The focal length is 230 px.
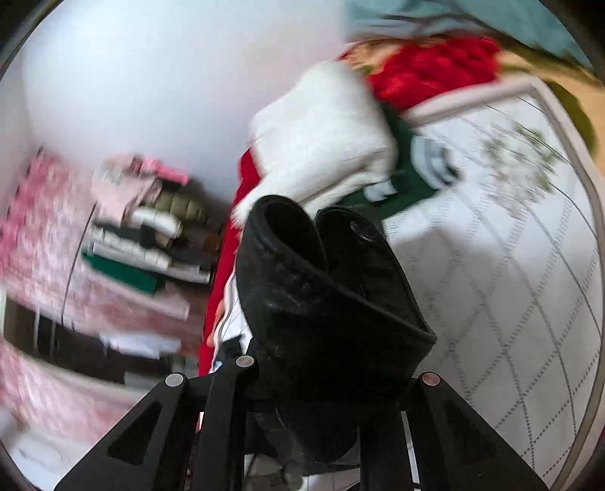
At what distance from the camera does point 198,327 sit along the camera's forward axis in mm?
1795

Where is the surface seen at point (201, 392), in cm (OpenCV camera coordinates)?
(-3.4, 4.7, 6.5)

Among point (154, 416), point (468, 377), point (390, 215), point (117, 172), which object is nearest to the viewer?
point (154, 416)

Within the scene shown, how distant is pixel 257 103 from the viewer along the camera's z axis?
1.042 m

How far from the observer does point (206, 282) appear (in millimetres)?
1611

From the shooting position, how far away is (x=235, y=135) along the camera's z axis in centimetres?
127.4

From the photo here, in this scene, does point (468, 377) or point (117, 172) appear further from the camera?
point (117, 172)

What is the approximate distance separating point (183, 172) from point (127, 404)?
2.113 meters

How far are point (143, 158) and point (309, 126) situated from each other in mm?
1762

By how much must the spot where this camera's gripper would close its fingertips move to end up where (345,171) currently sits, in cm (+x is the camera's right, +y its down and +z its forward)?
(5.6, -14.6, 14.8)

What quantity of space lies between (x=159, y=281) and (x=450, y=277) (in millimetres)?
1714

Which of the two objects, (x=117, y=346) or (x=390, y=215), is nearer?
(x=390, y=215)

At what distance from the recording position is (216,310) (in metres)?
0.767

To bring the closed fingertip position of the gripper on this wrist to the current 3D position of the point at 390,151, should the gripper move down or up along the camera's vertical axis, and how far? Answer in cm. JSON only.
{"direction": "up", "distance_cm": 16.3}

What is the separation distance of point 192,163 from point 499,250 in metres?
1.822

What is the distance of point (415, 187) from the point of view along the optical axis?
0.890 feet

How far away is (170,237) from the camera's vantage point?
143.7 centimetres

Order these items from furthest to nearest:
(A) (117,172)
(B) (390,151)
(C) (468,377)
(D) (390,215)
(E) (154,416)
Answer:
(A) (117,172)
(D) (390,215)
(B) (390,151)
(C) (468,377)
(E) (154,416)

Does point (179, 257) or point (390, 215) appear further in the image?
point (179, 257)

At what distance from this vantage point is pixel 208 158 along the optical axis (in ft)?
4.844

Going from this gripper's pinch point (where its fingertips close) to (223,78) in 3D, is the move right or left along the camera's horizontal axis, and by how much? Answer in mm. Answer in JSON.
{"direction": "left", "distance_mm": 397}

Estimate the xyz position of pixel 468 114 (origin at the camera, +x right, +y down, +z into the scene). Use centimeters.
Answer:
(28.5, -24.2, 25.7)

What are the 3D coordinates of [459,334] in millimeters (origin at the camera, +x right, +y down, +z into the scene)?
(181, 89, 209)

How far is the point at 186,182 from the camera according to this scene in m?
1.654

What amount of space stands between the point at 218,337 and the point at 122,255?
1.150 meters

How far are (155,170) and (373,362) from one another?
1947 millimetres

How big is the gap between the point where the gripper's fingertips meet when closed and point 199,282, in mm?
1754
